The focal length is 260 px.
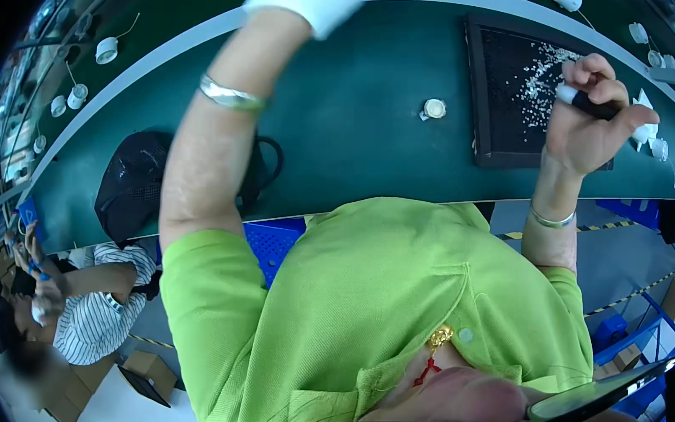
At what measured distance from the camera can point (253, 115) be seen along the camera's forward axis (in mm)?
187

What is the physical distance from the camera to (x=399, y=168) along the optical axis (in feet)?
1.103

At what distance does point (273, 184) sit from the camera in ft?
1.157

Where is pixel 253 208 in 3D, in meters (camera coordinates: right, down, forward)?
(-0.121, -0.005, 0.359)

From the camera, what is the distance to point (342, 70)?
30.7 centimetres

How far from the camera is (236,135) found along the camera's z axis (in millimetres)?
184

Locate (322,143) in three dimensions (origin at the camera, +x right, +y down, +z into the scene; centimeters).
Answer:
(-2.0, -9.0, 33.5)

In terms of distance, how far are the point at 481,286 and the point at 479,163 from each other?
19.2 cm

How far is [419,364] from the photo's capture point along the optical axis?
0.153 metres

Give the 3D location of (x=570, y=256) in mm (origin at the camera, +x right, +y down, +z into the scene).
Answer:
(298, 49, 225)

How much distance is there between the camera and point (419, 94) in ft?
1.005

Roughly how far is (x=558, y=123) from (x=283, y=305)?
0.292 metres

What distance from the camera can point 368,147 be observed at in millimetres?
332

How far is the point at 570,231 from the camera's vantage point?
21.4 centimetres
